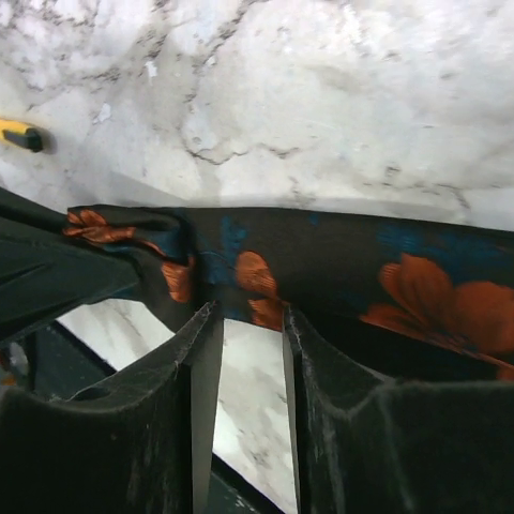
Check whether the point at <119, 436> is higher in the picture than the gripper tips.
No.
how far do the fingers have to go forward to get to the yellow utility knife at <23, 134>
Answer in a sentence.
The approach depth from the fingertips to the yellow utility knife at <23, 134> is about 12.4 cm.
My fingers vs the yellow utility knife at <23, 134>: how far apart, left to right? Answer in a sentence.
The left-right offset of the yellow utility knife at <23, 134> with respect to the end effector is 13.1 cm to the left.
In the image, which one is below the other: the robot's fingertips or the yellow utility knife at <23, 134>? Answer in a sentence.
In the image, the robot's fingertips are below the yellow utility knife at <23, 134>.
